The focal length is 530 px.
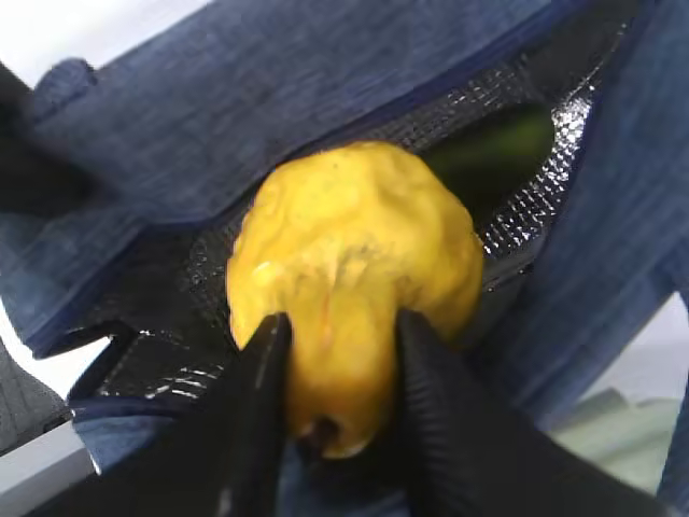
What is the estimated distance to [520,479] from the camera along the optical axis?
62 mm

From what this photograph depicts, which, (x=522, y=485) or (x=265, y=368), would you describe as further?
(x=265, y=368)

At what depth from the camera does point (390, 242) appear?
0.119 m

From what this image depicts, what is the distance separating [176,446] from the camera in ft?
0.232

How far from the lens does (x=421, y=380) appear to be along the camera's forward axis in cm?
9.0

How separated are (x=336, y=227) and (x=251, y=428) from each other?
5.3 cm

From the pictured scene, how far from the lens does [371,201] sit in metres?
0.122

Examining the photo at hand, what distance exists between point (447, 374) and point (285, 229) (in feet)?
0.171

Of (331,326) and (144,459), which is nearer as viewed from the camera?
(144,459)

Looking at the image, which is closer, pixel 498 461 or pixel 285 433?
pixel 498 461

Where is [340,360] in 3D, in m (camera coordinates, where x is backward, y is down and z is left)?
(-0.101, 0.023, 0.001)

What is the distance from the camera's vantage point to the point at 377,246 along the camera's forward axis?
118 mm

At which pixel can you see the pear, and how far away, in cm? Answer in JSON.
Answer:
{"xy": [355, 242], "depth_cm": 11.7}

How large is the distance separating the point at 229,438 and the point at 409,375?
0.037m

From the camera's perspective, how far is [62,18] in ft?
1.200

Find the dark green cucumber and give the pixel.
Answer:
[501,150]

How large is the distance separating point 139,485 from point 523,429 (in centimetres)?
5.0

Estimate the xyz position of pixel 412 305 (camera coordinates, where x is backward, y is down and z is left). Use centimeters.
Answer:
(-12.2, 1.5, -1.5)

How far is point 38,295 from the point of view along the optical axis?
0.538 feet
